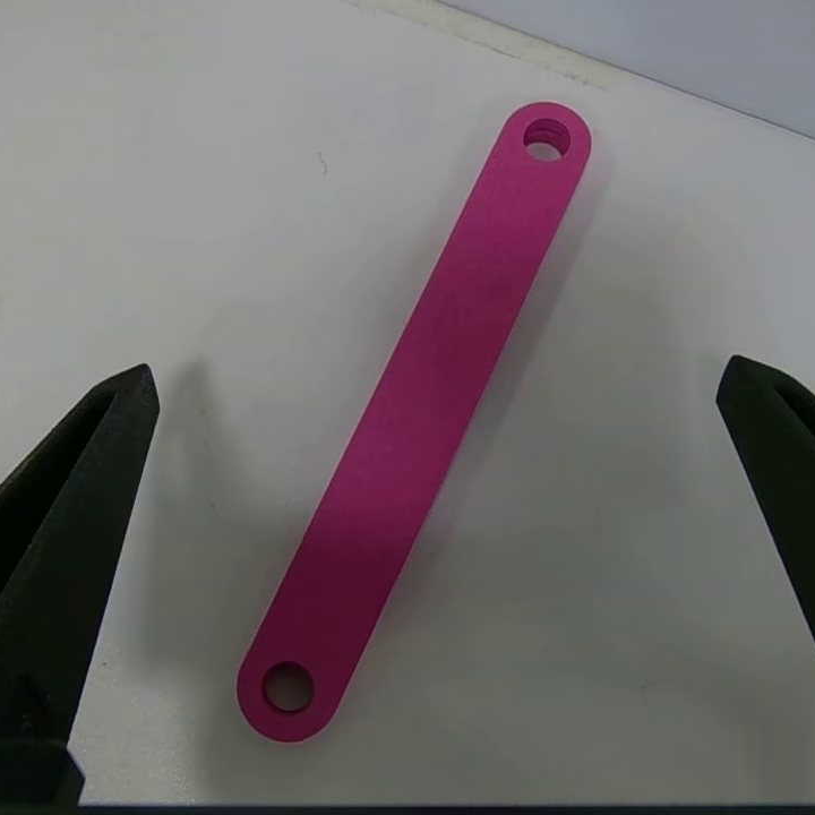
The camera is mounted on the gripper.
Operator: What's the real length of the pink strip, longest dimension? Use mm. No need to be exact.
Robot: Approx. 131 mm
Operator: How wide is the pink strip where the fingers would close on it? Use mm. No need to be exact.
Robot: Approx. 18 mm
